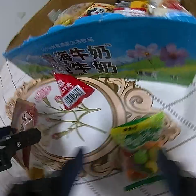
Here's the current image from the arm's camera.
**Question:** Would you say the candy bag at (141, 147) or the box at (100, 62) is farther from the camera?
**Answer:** The box.

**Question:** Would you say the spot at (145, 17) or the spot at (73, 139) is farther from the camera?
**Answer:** The spot at (73, 139).

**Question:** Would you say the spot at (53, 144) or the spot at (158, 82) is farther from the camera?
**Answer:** The spot at (53, 144).

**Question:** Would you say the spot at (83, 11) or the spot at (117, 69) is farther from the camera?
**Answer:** The spot at (83, 11).

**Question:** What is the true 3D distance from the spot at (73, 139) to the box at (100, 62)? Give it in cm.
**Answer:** 12.5 cm.

